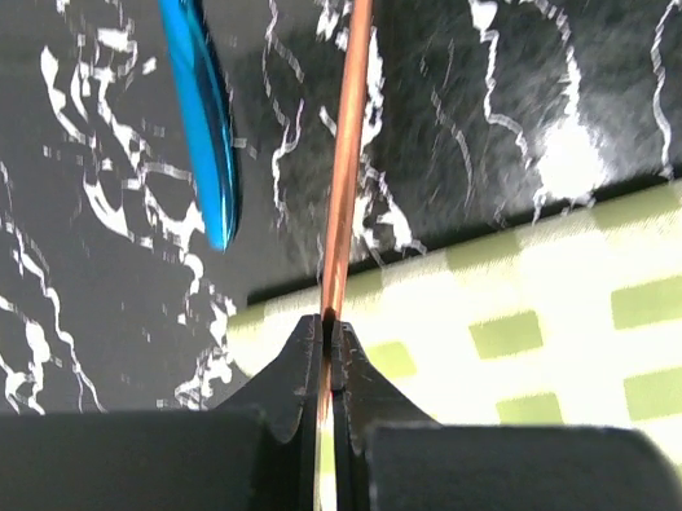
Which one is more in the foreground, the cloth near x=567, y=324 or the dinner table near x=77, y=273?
The cloth sits closer.
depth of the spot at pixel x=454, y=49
Around 0.174 m.
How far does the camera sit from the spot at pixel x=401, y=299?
It's about 0.188 m away.
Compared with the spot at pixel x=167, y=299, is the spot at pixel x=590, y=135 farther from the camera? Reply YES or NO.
NO.
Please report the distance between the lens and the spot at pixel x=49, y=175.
0.220 m from the camera.
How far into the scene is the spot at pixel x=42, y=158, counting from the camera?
Somewhere near 0.218 m.
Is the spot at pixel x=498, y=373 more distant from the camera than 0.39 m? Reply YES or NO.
NO.
